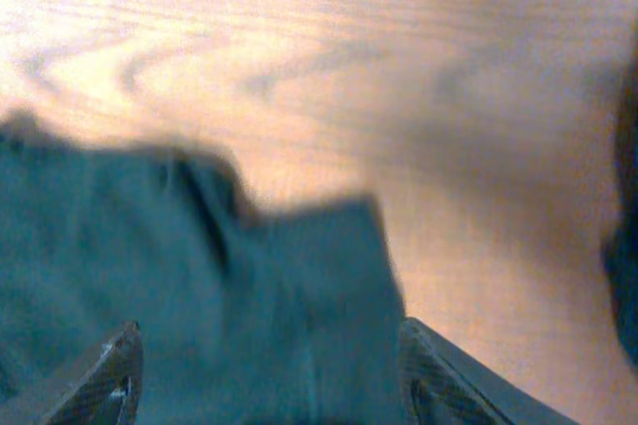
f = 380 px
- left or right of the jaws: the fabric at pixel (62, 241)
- left
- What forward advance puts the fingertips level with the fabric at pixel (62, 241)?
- 17.5cm
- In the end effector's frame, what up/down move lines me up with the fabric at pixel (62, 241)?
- 6.7cm down
